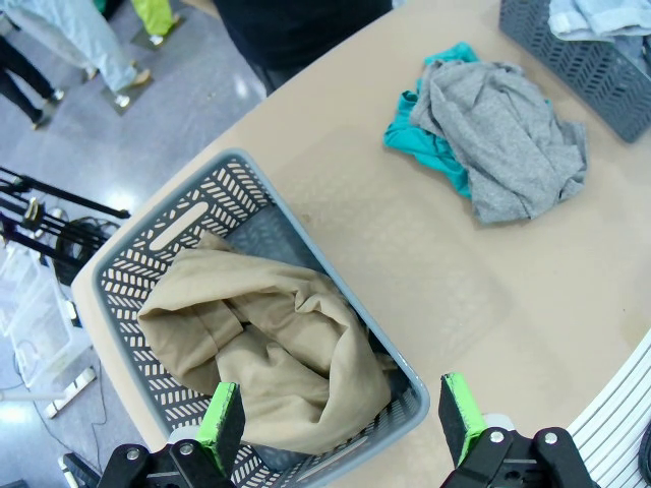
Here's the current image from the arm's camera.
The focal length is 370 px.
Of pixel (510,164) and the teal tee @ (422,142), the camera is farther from the teal tee @ (422,142).
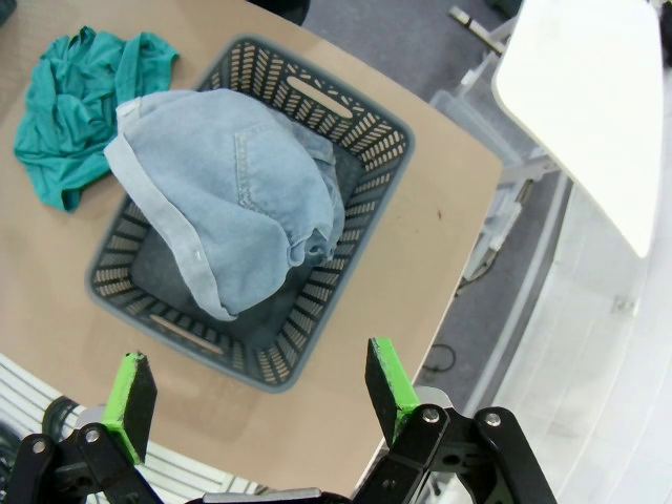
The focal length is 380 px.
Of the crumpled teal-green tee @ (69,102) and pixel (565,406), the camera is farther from pixel (565,406).
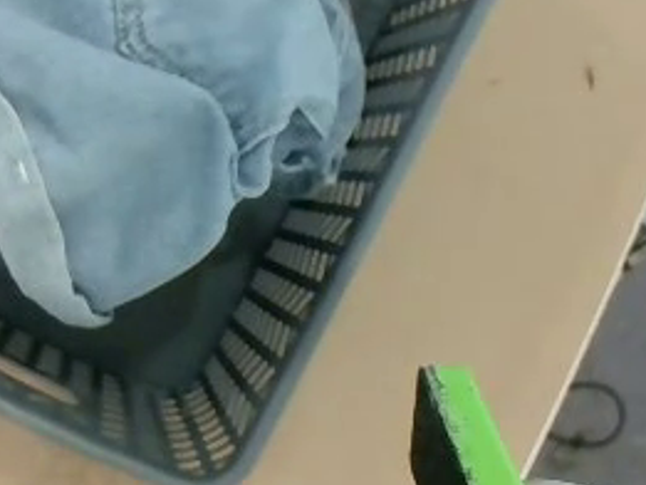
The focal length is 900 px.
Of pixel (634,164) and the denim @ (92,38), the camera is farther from pixel (634,164).
